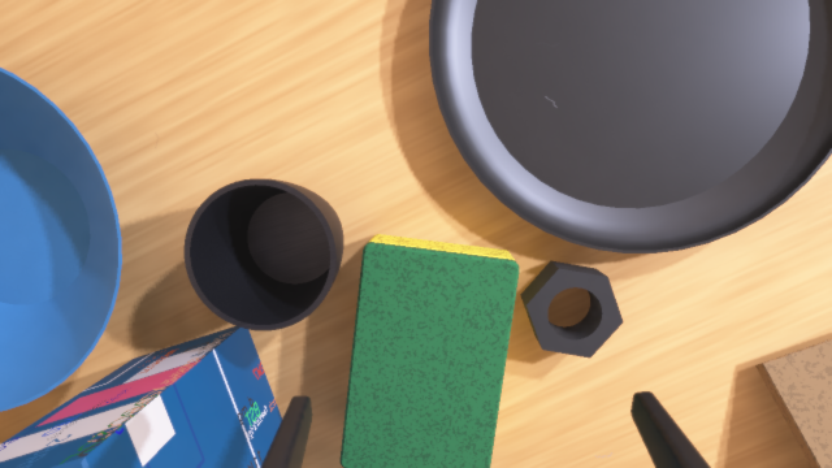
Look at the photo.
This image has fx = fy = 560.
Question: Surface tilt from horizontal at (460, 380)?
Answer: about 0 degrees

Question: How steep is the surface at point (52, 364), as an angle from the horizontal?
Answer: about 49 degrees

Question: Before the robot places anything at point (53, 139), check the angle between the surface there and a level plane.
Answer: about 45 degrees

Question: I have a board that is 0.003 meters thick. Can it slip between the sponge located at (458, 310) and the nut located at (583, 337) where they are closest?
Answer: yes

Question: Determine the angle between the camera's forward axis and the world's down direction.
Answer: about 8 degrees

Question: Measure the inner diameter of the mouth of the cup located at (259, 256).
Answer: about 0.047 meters

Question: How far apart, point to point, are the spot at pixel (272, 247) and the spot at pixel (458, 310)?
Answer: about 0.080 meters

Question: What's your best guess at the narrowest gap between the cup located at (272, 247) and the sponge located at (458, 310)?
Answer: about 0.007 meters

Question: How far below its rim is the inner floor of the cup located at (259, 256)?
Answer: about 0.042 meters

